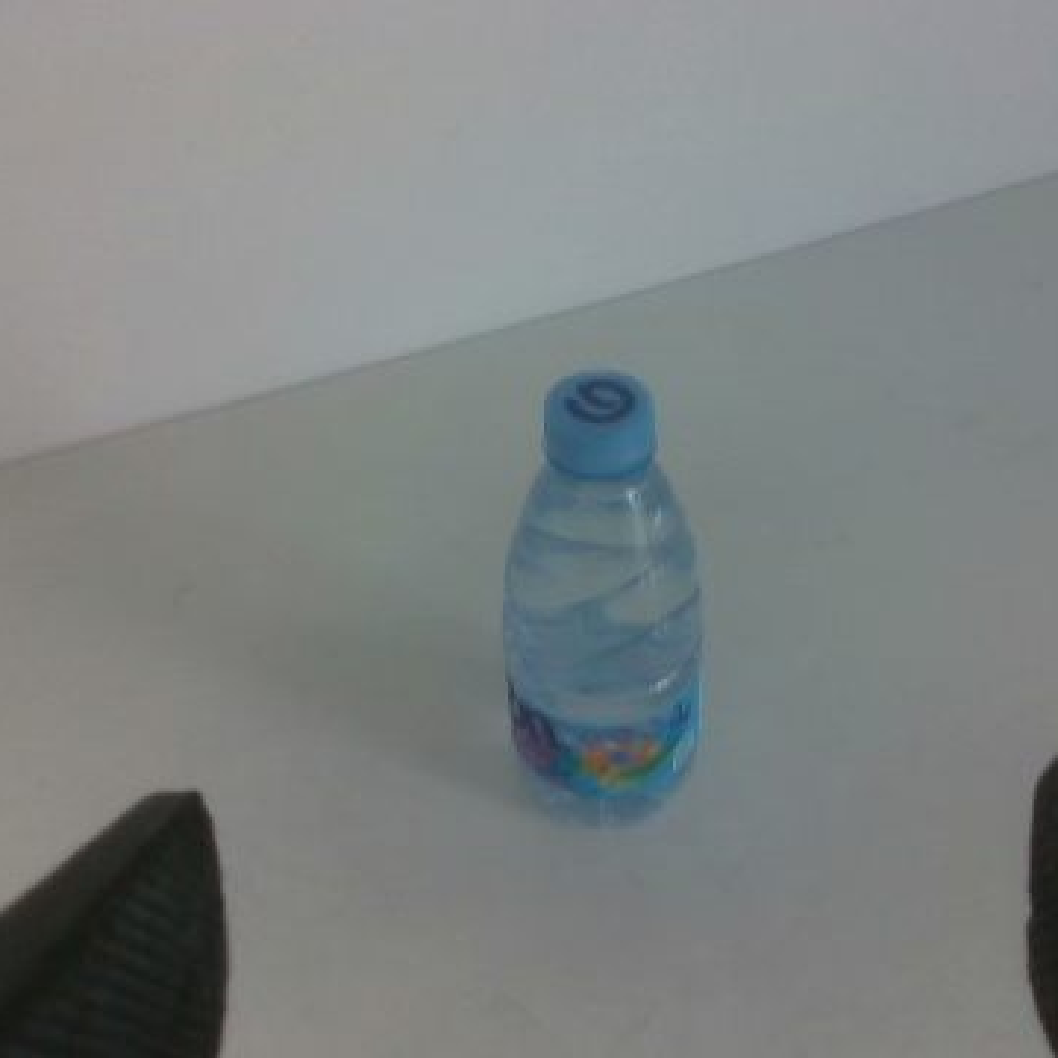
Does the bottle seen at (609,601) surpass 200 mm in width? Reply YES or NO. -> NO
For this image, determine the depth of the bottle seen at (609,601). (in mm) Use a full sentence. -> Relative to the camera, the bottle seen at (609,601) sits at a depth of 403 mm.
